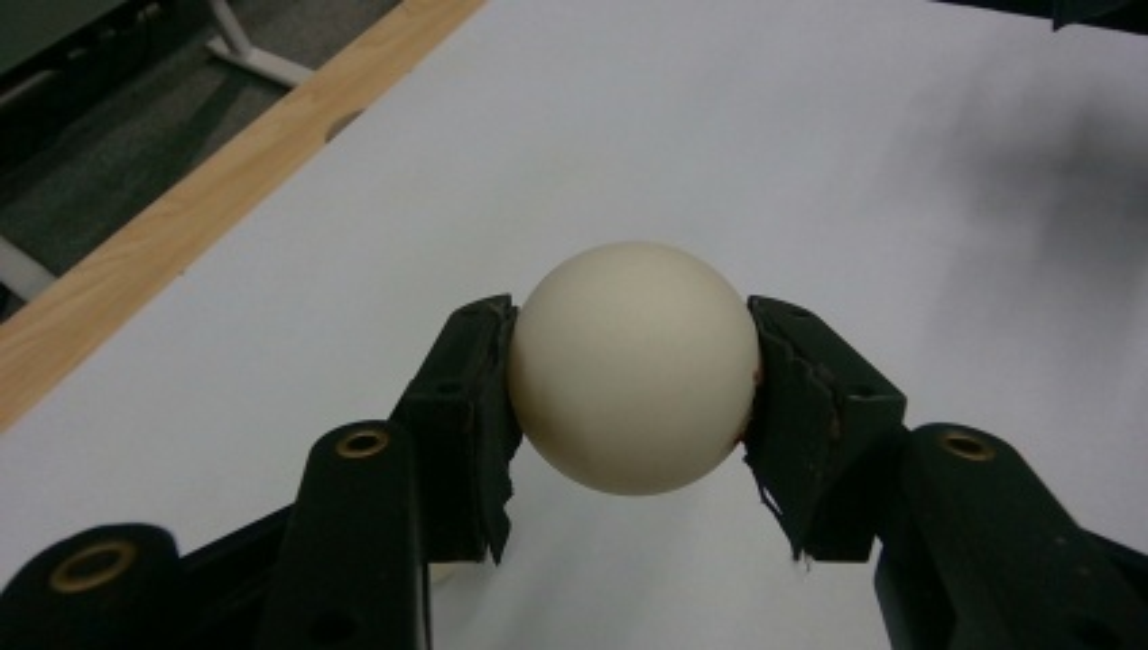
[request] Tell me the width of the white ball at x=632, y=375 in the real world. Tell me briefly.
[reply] The width of the white ball at x=632, y=375 is 1.5 in.
